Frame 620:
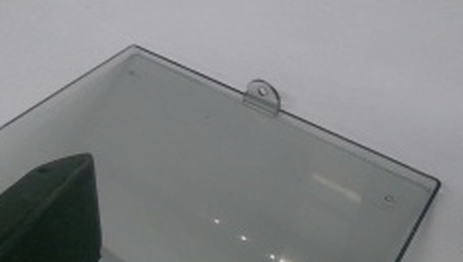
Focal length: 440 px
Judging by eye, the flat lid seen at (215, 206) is 7.8 inches from the camera.
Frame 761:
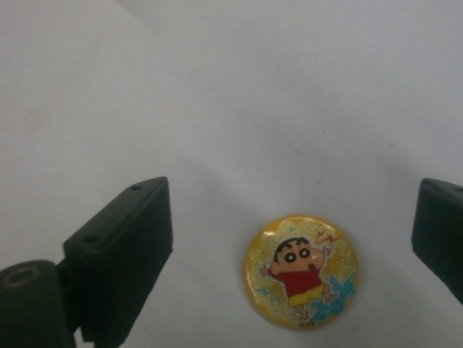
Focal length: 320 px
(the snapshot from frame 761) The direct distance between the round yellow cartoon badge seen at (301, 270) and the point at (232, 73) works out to 3.6 inches.
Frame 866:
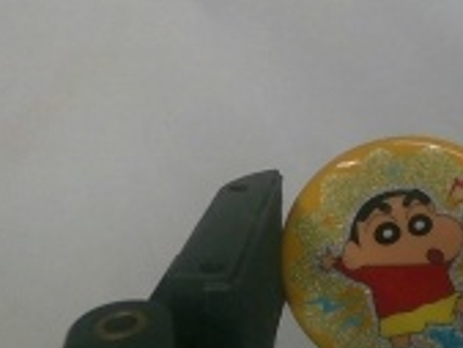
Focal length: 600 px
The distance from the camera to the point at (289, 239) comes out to 3.4 inches.
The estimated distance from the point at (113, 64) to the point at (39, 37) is 0.9 inches.
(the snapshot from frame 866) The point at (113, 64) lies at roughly 7.1 inches from the camera.
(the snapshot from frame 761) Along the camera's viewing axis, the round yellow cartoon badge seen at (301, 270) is 4.6 inches out.
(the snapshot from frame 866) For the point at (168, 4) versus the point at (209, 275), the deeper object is the point at (168, 4).
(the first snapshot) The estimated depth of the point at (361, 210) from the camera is 7.2 inches.
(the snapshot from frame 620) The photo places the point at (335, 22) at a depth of 9.4 inches.
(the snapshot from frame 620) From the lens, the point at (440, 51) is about 8.5 inches away.
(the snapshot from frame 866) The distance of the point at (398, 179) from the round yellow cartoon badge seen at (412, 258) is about 0.4 inches.
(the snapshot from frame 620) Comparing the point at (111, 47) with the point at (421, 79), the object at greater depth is the point at (111, 47).
